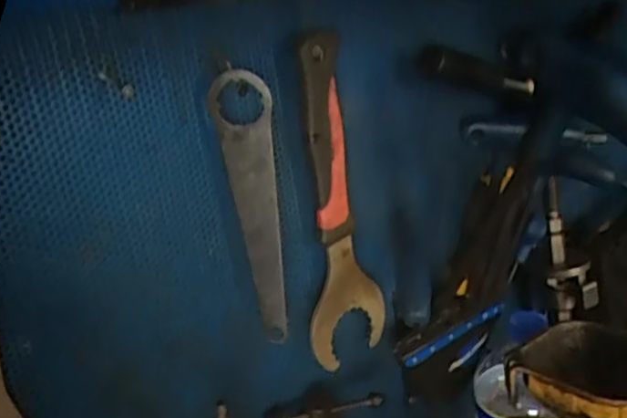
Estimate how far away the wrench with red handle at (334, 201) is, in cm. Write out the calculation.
Edge pixels: (325, 31), (338, 368)
Actual size parallel to the image plane ≈ 25.2 cm
Size in pixels = √((338 - 325)² + (368 - 31)²) = 337 px
Focal length ≈ 680 px
Depth = focal length × actual size / size in pixels = 680 × 25.2 / 337 = 50.8 cm
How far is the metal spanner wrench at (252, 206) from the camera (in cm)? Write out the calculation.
Edge pixels: (249, 71), (268, 339)
Actual size parallel to the image plane ≈ 17.9 cm
Size in pixels = √((268 - 249)² + (339 - 71)²) = 269 px
Depth = focal length × actual size / size in pixels = 680 × 17.9 / 269 = 45.2 cm
